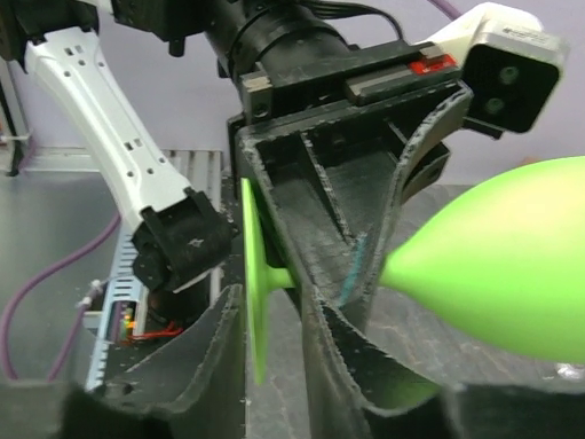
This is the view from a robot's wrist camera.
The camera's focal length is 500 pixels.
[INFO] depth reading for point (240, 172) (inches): 8
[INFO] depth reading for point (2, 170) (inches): 28
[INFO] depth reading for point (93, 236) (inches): 24
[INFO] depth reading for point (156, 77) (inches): 27
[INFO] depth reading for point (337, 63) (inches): 8
